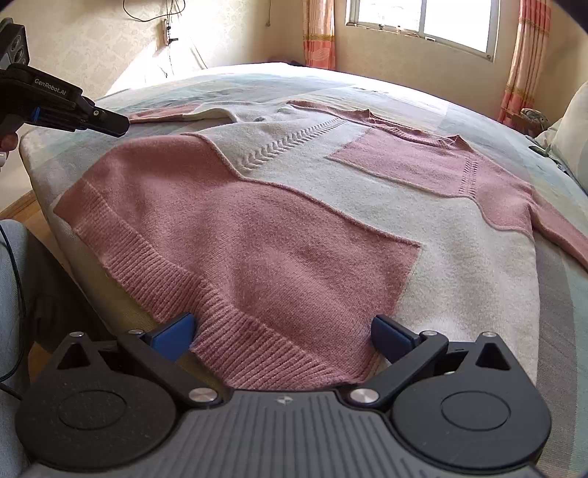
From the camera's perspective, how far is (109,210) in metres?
0.203

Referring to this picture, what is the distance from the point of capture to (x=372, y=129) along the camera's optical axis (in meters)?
0.419

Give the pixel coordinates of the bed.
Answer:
[422,99]

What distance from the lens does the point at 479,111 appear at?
163.3 cm

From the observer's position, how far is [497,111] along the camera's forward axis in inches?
60.08

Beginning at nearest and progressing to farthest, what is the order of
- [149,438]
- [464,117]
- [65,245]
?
[149,438]
[65,245]
[464,117]

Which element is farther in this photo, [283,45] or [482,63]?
[283,45]

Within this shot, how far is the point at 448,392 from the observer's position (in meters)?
0.051

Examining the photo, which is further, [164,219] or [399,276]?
[164,219]

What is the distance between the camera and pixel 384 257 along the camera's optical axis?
7.37 inches

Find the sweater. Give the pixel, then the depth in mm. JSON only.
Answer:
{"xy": [294, 228], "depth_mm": 206}

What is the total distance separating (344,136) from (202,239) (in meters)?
0.280

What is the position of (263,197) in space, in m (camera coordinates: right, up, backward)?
(-0.018, 0.047, -0.232)

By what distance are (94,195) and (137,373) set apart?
212mm

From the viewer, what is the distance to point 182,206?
0.744ft

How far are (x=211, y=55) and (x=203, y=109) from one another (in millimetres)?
1892

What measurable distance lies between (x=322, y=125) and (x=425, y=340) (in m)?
0.395

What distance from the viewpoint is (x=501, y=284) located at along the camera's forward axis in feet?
0.538

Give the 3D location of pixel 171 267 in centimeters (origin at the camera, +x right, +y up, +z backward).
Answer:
(-7.6, -1.0, -17.4)
